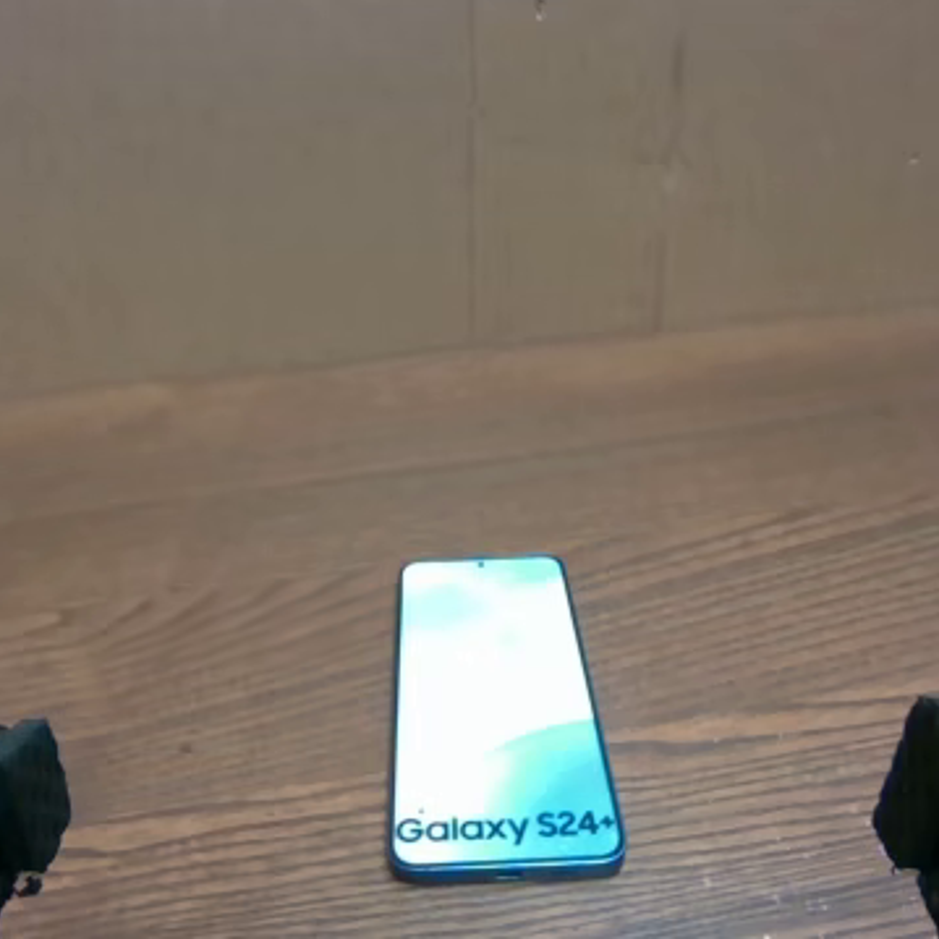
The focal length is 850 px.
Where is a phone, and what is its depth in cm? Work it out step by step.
Pixel: (503, 791)
Endpoints: (396, 719), (597, 719)
Apparent size = 597 - 396 = 201 px
Physical size ≈ 7.4 cm
Distance = focal length × physical size / apparent size = 850 × 7.4 / 201 = 31.3 cm
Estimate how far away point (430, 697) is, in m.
0.324
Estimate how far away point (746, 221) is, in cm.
63.3
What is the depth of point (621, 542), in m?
0.421
